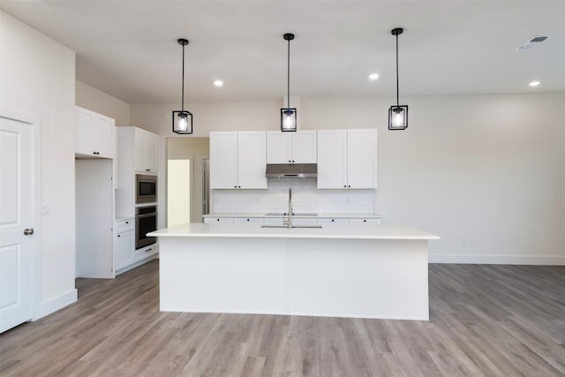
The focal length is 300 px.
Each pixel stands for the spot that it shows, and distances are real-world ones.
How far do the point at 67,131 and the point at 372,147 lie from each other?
4365 millimetres

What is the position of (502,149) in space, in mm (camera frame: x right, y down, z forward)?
(3911, -690, 5285)

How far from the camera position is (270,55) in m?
3.65

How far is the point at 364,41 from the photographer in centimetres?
331

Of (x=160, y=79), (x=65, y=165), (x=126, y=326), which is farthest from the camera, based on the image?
(x=160, y=79)

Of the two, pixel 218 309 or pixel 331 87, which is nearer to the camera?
pixel 218 309

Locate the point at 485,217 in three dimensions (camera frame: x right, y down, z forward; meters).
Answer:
(3.62, 0.52, 5.29)

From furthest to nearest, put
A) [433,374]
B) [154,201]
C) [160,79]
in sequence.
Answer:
[154,201]
[160,79]
[433,374]

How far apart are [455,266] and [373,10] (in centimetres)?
436

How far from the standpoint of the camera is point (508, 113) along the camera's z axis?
527 cm

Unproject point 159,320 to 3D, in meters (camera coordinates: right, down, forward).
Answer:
(-1.26, 1.35, 3.05)

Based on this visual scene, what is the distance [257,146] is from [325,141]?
3.91 ft

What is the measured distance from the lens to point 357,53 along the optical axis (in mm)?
3619

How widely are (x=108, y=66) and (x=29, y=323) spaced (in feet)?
10.4

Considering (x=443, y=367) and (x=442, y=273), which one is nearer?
(x=443, y=367)

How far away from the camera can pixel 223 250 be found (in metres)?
3.25

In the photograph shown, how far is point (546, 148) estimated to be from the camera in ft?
17.1

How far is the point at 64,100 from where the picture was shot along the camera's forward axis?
11.4 ft

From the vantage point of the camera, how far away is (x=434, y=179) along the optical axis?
537 centimetres

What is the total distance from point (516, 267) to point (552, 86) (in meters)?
3.05

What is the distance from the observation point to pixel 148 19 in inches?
114

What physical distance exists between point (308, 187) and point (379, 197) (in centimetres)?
129

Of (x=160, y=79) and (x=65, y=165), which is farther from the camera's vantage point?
(x=160, y=79)
